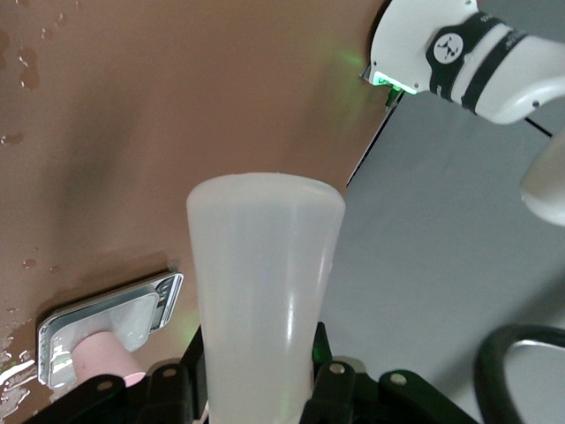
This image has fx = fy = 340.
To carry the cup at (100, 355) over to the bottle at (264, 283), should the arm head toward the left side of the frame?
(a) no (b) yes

a

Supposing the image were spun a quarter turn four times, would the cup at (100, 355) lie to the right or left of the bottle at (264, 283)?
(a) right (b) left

b

